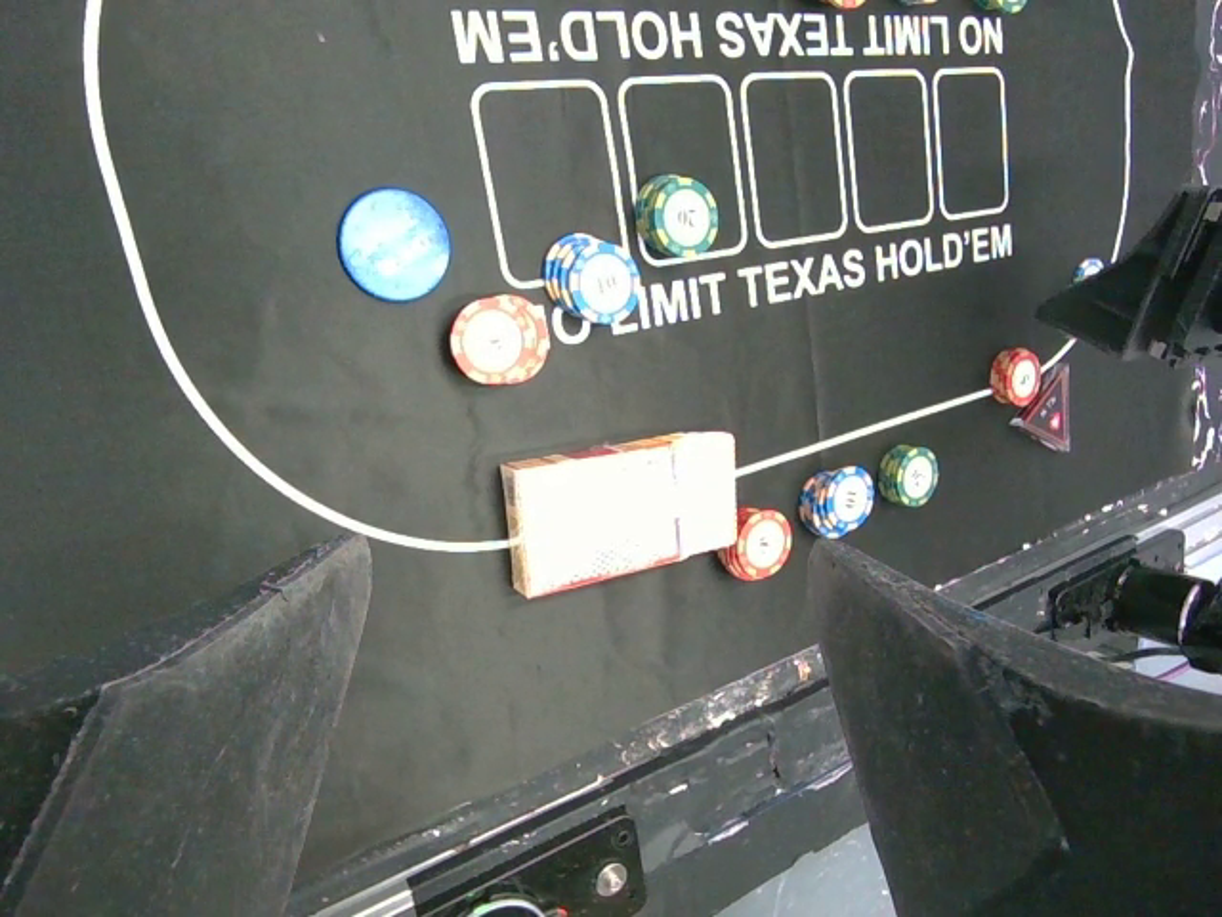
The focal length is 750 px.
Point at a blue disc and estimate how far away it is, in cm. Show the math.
Pixel: (392, 234)
Endpoints: (338, 244), (449, 244)
Size in the image = 449 - 338 = 111 px
True size ≈ 4.8 cm
Distance = focal length * true size / size in the image = 750 * 4.8 / 111 = 32.4 cm
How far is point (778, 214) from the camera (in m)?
0.433
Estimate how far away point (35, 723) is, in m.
0.064
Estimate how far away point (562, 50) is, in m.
0.359
